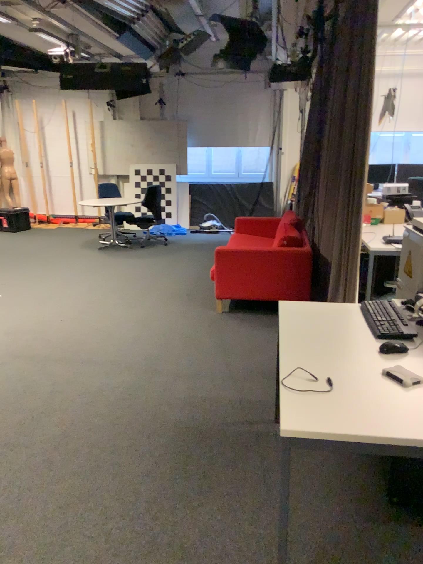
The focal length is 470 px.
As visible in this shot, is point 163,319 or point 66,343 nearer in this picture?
point 66,343

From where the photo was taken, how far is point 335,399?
5.00 feet

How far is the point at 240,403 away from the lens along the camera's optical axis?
2883 mm

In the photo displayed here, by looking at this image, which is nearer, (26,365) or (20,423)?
(20,423)

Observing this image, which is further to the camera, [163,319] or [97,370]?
[163,319]

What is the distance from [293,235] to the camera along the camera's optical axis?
4348 millimetres

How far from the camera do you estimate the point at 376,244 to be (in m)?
3.90

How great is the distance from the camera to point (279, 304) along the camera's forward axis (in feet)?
8.05

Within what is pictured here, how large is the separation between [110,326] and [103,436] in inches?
64.8

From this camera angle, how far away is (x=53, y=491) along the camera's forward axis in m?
2.14

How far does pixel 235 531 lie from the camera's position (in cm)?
192

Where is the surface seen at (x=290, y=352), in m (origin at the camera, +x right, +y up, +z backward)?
(0.32, -0.31, -1.88)

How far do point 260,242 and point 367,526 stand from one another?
9.35ft

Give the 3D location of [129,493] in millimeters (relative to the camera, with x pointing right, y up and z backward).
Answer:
(-366, -988, -2119)

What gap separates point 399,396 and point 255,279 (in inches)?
110

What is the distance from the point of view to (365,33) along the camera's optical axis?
3229 millimetres

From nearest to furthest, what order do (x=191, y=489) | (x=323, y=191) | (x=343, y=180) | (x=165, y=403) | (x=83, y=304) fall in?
(x=191, y=489)
(x=165, y=403)
(x=343, y=180)
(x=323, y=191)
(x=83, y=304)

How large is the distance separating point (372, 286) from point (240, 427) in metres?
2.17

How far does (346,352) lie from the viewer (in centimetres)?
187

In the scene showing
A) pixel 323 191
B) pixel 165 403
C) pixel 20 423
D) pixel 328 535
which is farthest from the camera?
pixel 323 191

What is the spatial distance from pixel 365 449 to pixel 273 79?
3.04 m

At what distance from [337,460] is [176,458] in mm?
803

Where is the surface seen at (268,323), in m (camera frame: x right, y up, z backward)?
(0.52, -0.43, -4.20)
